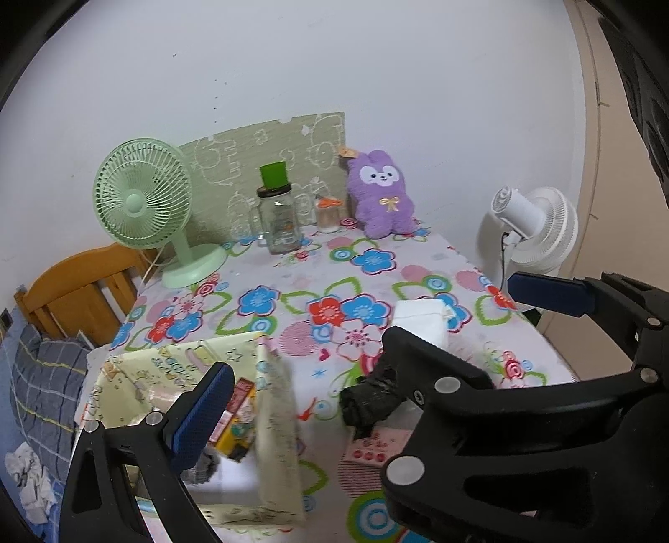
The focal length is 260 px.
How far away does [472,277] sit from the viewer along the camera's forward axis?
404mm

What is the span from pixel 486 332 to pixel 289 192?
0.426m

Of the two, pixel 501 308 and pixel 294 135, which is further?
pixel 294 135

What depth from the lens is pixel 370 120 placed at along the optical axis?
0.523 metres

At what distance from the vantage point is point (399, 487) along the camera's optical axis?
0.125 feet

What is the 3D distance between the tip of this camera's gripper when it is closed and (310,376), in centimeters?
16.9

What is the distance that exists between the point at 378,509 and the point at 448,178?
0.762m

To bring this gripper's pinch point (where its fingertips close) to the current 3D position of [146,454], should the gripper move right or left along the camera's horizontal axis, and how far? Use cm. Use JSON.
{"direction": "left", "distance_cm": 5.8}

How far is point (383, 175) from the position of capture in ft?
1.719

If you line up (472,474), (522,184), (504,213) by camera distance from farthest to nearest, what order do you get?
(522,184) → (504,213) → (472,474)

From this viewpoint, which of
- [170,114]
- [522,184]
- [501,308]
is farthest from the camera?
[522,184]

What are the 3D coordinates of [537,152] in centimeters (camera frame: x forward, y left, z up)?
(61.3, -72.2, 50.4)

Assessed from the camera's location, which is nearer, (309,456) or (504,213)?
(309,456)

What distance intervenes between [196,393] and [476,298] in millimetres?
388

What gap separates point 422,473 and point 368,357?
26.3cm

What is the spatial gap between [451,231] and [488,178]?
224 millimetres

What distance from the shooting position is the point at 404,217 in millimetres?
533

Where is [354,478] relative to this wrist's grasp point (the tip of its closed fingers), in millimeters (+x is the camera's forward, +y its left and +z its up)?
(55, -16, -131)

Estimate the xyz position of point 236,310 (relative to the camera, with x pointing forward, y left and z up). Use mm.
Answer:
(396, 164, -29)

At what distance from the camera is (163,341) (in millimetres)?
349

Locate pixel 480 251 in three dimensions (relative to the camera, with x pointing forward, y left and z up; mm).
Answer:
(820, -518, 146)

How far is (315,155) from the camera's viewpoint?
21.87 inches

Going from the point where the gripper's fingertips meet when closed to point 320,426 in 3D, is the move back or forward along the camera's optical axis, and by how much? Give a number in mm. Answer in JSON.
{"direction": "forward", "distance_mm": 102}

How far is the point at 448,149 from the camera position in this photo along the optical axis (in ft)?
1.943

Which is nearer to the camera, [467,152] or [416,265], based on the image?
[416,265]

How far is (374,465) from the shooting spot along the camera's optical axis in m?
0.192

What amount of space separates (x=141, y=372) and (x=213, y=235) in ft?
1.606
